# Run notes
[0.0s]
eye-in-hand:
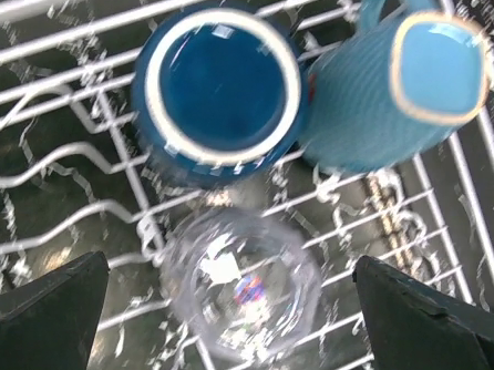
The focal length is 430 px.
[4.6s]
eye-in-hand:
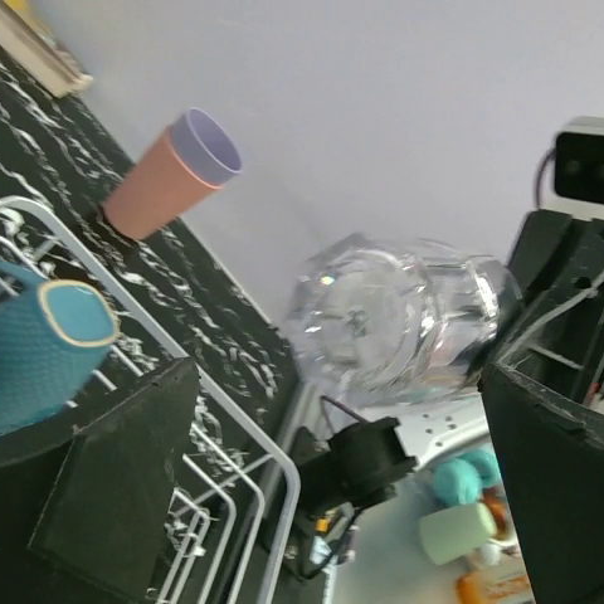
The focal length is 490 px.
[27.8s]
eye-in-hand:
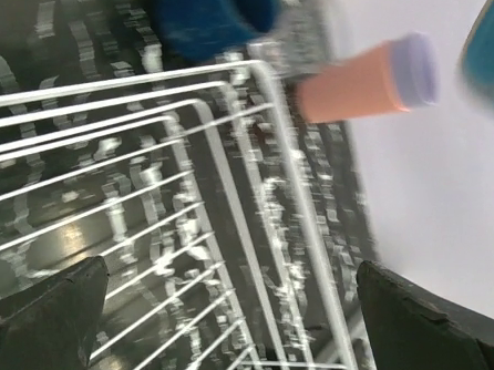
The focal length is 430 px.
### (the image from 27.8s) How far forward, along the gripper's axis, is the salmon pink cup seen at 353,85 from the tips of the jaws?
About 378mm.

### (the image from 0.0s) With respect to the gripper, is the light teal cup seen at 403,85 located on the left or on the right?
Right.

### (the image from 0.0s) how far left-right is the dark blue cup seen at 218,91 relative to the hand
Left: 8mm.

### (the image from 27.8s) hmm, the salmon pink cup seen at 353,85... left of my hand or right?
Right.

